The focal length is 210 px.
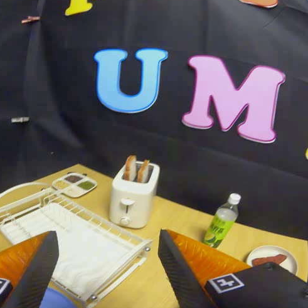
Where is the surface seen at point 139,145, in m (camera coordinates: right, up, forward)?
(-0.059, 0.039, 0.847)

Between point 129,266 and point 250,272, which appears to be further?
point 129,266

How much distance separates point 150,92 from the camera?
29.52 inches

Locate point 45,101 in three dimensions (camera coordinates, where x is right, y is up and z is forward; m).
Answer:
(-0.568, 0.328, 0.949)

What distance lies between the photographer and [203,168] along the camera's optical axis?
2.544 ft

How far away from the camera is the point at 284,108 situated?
59.4cm

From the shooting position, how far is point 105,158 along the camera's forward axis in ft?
3.100

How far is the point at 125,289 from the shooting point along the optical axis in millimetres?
374

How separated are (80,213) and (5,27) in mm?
1138

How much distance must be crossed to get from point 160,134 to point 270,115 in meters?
0.428

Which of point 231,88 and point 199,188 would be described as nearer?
point 231,88

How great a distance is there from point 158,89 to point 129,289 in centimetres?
73.0

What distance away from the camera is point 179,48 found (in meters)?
0.652

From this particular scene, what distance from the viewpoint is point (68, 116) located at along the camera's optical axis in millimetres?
943

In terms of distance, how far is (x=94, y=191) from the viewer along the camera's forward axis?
2.522 ft

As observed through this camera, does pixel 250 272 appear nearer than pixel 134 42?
Yes

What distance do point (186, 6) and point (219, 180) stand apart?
0.777m

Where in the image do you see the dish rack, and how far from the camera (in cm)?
(76,241), 48.6 cm
